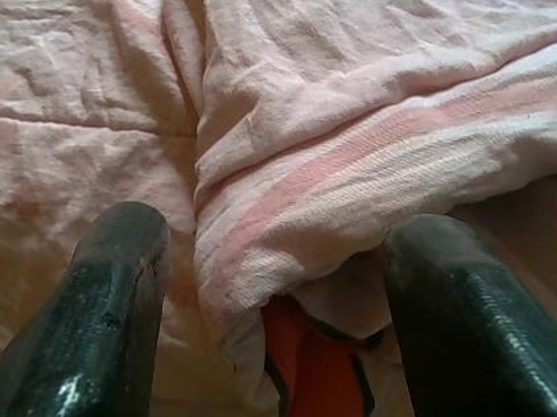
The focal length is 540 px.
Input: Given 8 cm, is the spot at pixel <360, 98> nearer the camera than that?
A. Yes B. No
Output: B.
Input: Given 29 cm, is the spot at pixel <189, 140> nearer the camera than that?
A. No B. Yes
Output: B.
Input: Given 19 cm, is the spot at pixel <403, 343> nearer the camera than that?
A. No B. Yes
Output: B.
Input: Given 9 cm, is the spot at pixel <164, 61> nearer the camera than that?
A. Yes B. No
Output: B.
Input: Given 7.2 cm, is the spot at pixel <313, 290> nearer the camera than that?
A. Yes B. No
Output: B.
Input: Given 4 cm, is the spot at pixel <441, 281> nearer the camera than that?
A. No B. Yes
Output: A.
